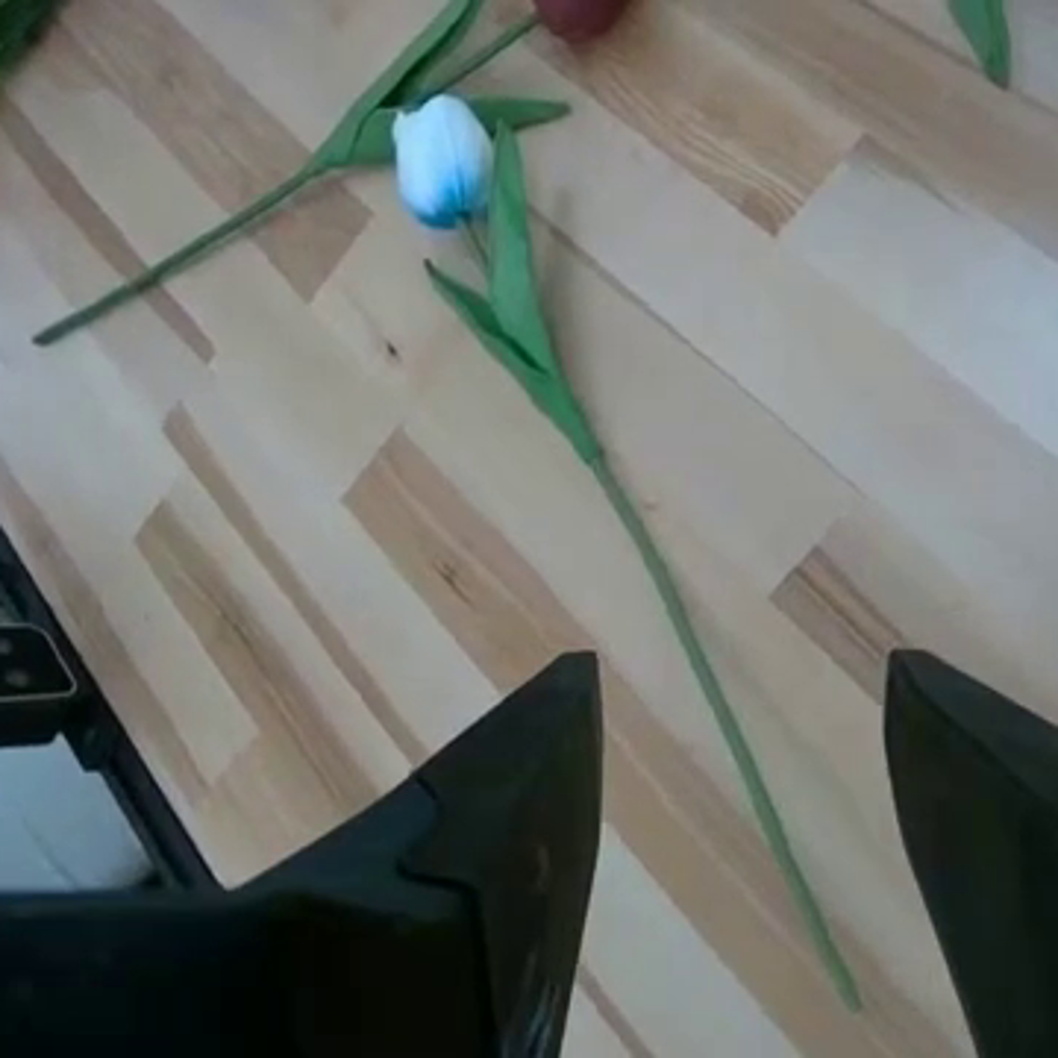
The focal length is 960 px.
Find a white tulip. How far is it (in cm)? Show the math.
Location: (445, 145)
Endpoints: (443, 95), (443, 227)
Apparent size = 227 - 95 = 132 px
Physical size ≈ 4.7 cm
Distance = focal length · physical size / apparent size = 960 · 4.7 / 132 = 34.2 cm
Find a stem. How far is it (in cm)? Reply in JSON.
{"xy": [601, 465], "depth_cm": 32.8}
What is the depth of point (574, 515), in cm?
33.0
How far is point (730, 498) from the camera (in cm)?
30.9
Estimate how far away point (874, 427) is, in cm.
29.3
